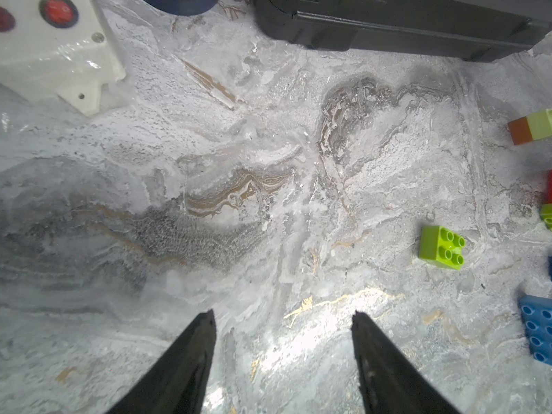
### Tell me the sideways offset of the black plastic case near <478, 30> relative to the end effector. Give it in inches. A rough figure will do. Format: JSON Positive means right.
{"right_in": 8}

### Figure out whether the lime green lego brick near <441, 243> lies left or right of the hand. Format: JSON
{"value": "right"}

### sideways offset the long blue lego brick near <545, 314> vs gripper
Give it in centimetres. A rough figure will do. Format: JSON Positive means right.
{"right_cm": 28}

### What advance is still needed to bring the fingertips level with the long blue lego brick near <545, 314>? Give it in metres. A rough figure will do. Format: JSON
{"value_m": 0.11}

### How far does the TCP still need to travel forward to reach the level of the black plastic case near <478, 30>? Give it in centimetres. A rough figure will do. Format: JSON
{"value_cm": 22}

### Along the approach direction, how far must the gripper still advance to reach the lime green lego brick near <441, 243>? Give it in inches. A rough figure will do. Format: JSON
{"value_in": 4}

